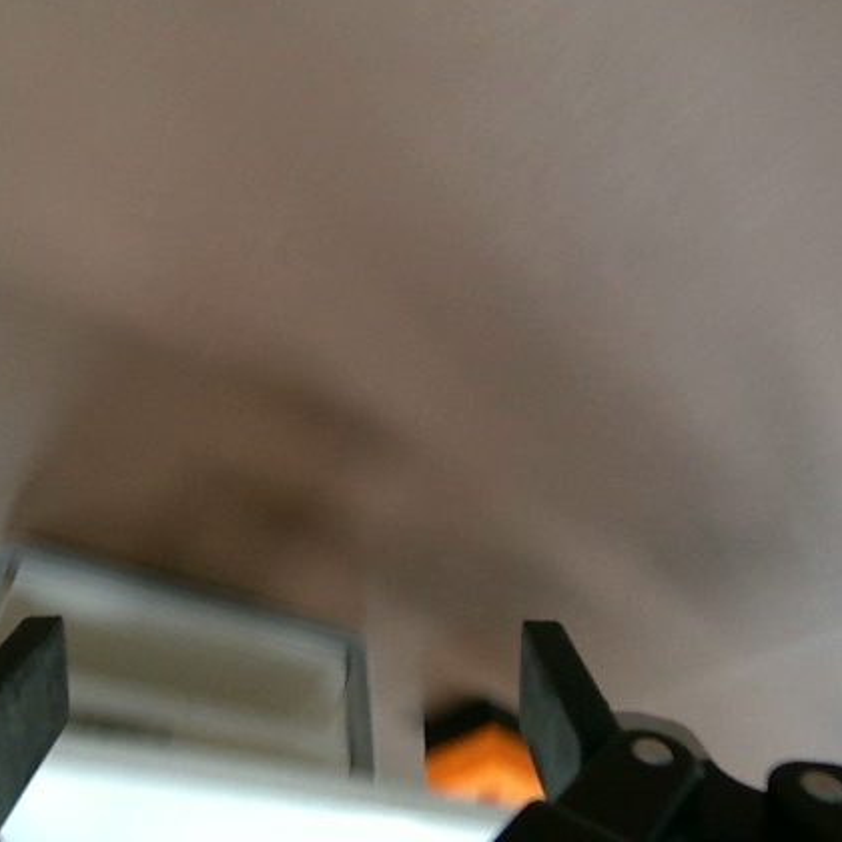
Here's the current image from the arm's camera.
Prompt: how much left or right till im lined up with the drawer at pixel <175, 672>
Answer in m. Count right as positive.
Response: -0.112

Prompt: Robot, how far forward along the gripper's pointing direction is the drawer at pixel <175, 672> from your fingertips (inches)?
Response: 15.3

